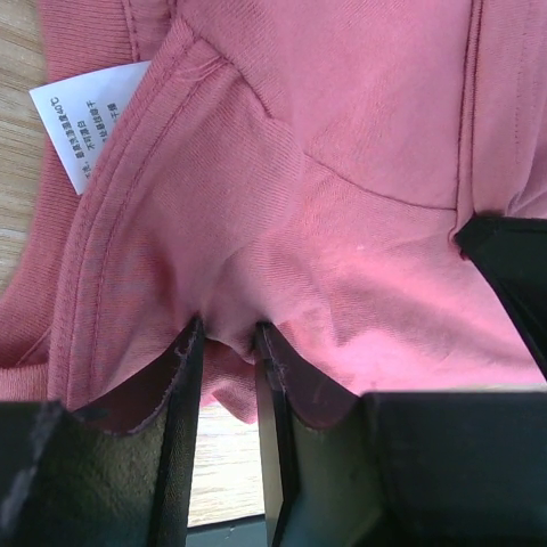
Q1. How far must I translate sideways so my jaws align with the pink t-shirt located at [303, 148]?
A1. Right by 21 mm.

Q2. Give me the side offset to the white care label, measured from the fingertips.
A2. Left by 33 mm.

Q3. How far does the TCP still need to travel forward to reach the level of the white care label?
A3. 13 mm.

